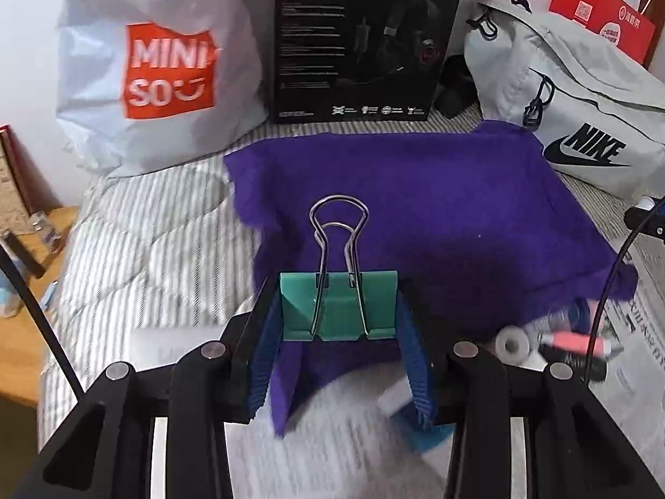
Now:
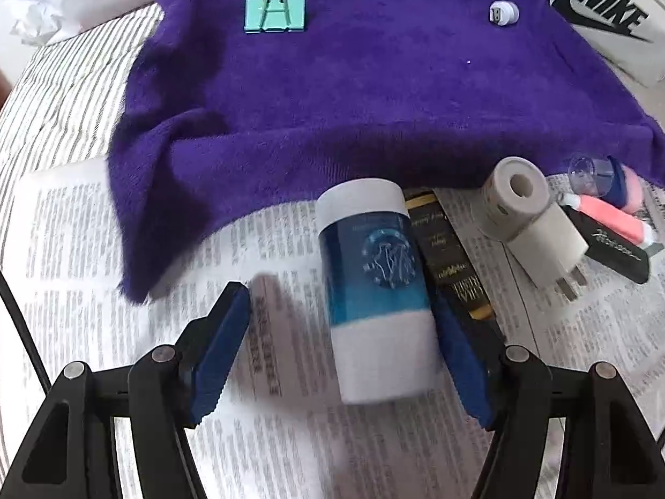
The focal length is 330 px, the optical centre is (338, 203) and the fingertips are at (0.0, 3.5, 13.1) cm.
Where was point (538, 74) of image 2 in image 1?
[533, 233]
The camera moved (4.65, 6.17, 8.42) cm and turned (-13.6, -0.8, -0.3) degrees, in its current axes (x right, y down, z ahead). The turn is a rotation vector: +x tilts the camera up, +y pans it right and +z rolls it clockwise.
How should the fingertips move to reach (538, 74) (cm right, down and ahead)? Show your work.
In image 1: (533, 233)
Lens distortion: too large to triangulate
Estimated depth ≈ 21.4 cm
Right of the camera ≈ 16.1 cm
Down from the camera ≈ -10.3 cm
Offset = (right, down, depth) - fingertips = (16.1, -10.3, 21.4) - (0.0, 3.5, 13.1) = (16.1, -13.8, 8.3) cm
Between the fingers? no
